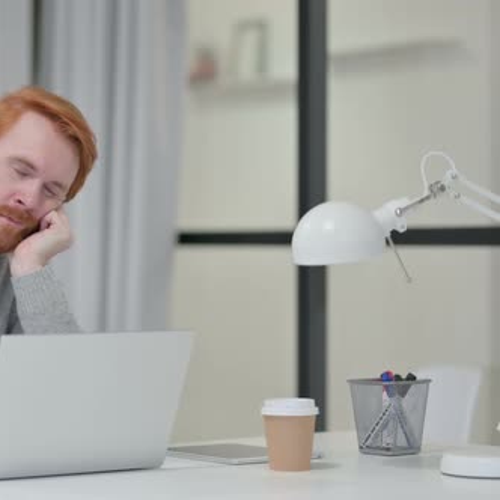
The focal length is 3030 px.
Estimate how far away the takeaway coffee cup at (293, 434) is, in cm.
363.6
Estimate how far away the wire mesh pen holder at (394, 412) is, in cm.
381.4
